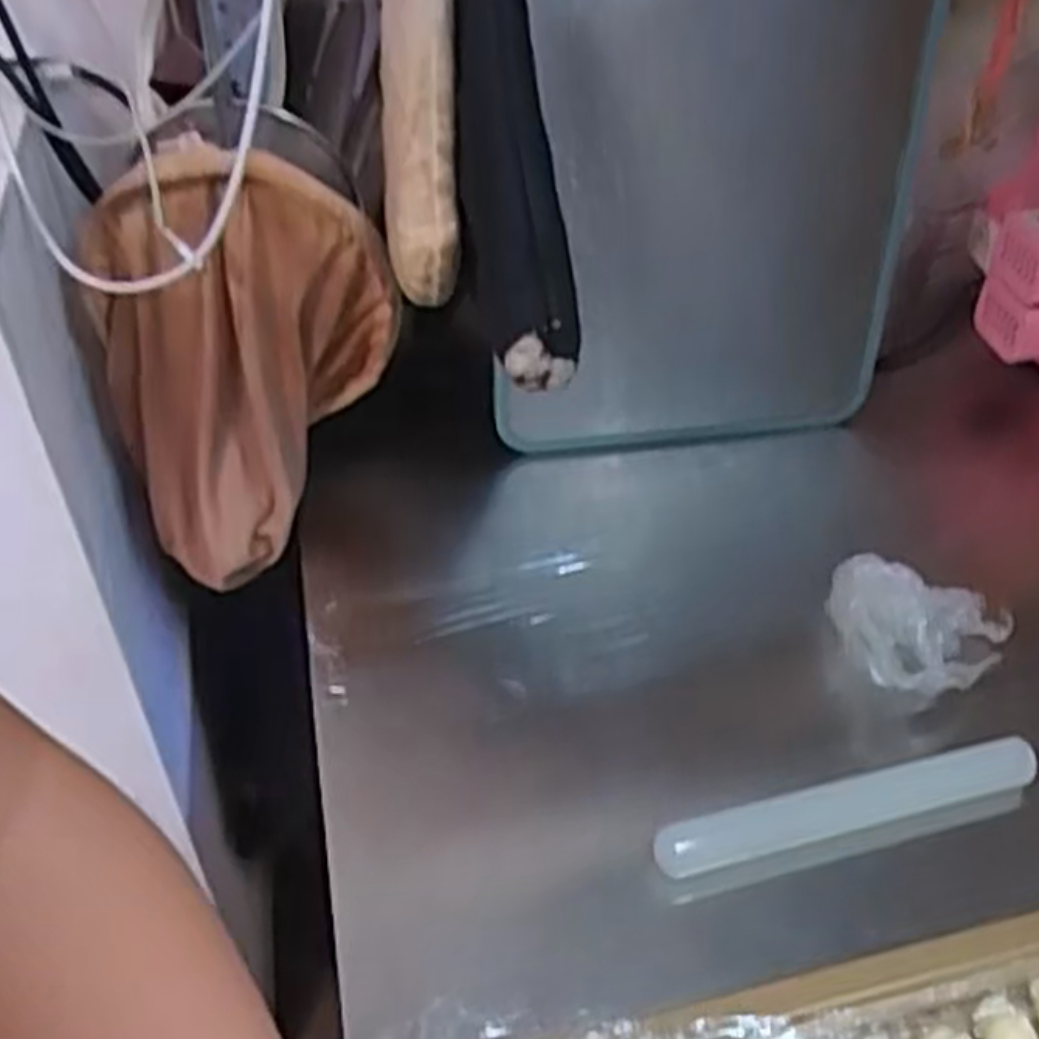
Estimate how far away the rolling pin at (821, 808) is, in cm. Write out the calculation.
Edges: (654, 859), (1036, 760)
Actual span ≈ 21.1 cm
Span in the image = √((1036 − 654)² + (859 − 760)²) = 395 px
Focal length ≈ 1130 px
Depth = focal length × actual span ÷ span in the image = 1130 × 21.1 ÷ 395 = 60.4 cm
